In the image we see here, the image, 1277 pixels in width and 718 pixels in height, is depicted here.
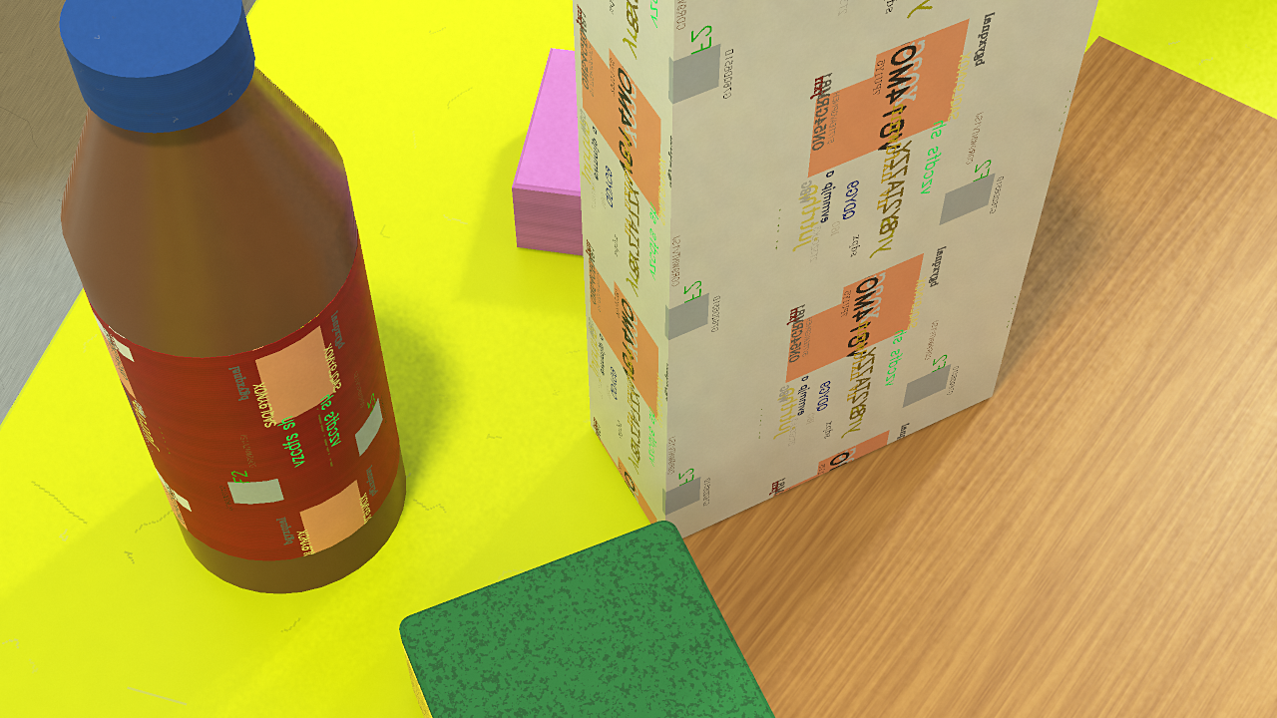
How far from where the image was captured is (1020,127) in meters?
0.36

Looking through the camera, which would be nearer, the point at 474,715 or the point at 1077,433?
the point at 474,715

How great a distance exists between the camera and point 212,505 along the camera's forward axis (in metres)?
0.38

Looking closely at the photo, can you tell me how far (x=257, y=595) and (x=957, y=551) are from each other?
158 millimetres

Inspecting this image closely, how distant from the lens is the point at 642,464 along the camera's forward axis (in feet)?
1.33

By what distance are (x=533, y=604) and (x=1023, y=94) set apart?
14.1 centimetres

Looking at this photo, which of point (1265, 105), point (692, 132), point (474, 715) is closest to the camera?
point (692, 132)

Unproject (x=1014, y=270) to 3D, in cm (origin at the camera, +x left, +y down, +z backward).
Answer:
(-8.2, -1.9, -40.0)

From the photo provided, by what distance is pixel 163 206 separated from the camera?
317 millimetres

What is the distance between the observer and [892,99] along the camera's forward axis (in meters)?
0.33

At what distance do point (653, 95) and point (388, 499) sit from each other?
0.14 metres

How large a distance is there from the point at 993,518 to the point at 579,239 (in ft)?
0.41

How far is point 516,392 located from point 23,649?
12.6 cm

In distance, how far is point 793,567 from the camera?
0.41m

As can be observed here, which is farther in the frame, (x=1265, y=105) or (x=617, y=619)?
(x=1265, y=105)

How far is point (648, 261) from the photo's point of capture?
13.60 inches

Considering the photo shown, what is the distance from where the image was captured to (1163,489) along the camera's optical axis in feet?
1.40

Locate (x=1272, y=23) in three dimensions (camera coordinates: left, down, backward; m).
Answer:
(-0.179, -0.095, -0.518)

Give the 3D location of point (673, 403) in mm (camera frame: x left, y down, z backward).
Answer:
(-7, 9, -372)

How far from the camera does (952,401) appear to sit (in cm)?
43.3

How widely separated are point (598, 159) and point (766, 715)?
0.11 metres

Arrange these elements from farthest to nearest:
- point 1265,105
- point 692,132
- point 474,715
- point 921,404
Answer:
point 1265,105, point 921,404, point 474,715, point 692,132
